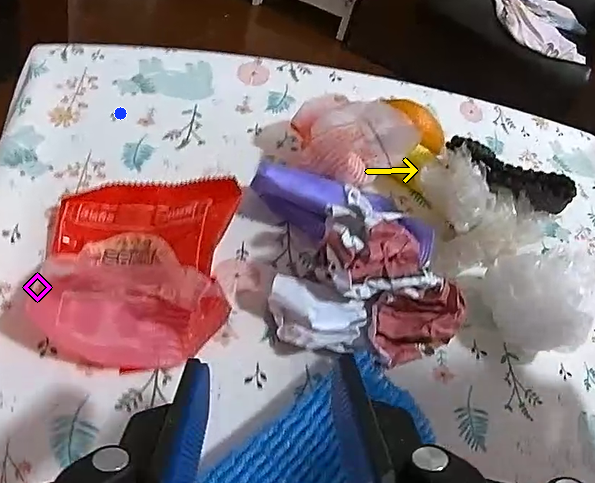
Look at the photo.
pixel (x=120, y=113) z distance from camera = 10.9 in.
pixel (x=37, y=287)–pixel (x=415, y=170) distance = 8.7 in.
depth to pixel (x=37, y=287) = 6.4 in.
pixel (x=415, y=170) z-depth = 11.2 in.
